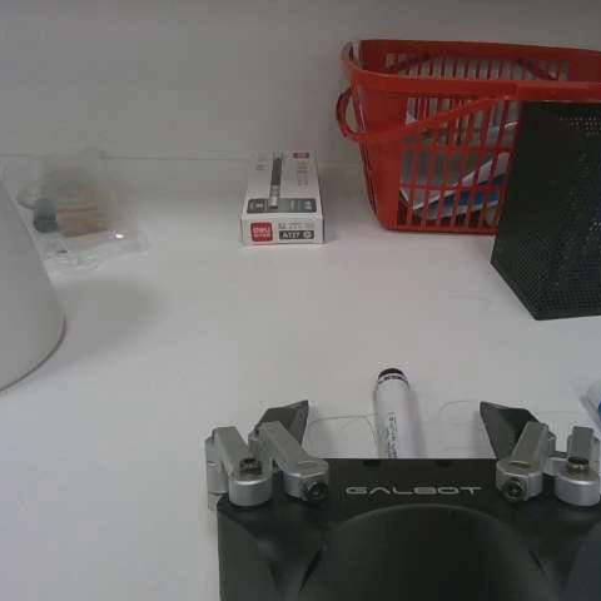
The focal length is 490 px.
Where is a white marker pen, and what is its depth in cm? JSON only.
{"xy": [396, 417], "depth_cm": 20.9}
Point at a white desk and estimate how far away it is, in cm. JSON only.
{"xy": [227, 337], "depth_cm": 26.7}
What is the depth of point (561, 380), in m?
0.25
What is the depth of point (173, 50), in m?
0.44
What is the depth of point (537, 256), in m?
0.28
